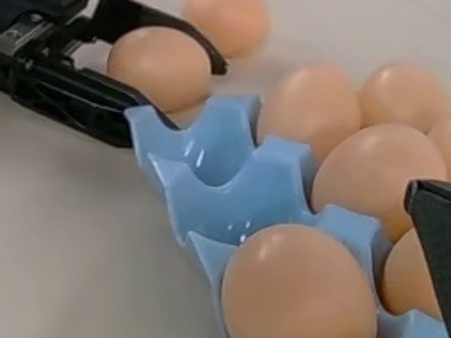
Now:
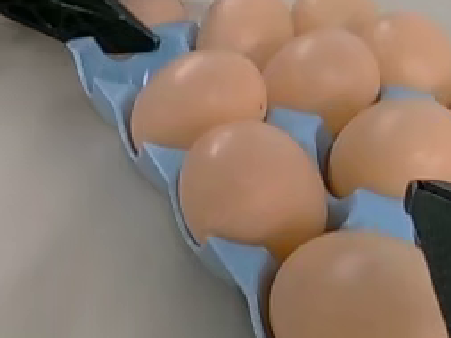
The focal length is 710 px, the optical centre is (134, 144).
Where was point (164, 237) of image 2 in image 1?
[203, 330]
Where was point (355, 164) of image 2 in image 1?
[412, 279]
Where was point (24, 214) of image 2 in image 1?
[62, 290]
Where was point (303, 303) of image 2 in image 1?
out of view
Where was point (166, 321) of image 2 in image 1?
out of view
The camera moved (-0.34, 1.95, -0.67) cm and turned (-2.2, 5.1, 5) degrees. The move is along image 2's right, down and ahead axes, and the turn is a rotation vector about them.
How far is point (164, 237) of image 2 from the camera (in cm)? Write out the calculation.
In image 1: (203, 330)
Lens distortion: small
With the camera's turn undone = (203, 330) rotated by (2.2, -5.1, -5) degrees = (154, 296)
Disparity in y = 296 - 237 = 59 px
Pixels from centre = 296 - 144 = 152 px
Depth = (focal length × move down - pixels from centre × move ahead) / disparity = (710 × 1.95 - 152 × (-0.67)) / 59 = (1384.5 - (-101.84)) / 59 = 1486.34 / 59 = 25.2 cm
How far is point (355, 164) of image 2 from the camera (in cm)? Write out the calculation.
In image 1: (412, 279)
Lens distortion: small
With the camera's turn undone = (412, 279) rotated by (2.2, -5.1, -5) degrees = (349, 226)
Disparity in y = 226 - 164 = 62 px
Pixels from centre = 226 - 144 = 82 px
Depth = (focal length × move down - pixels from centre × move ahead) / disparity = (710 × 1.95 - 82 × (-0.67)) / 62 = (1384.5 - (-54.94)) / 62 = 1439.44 / 62 = 23.2 cm
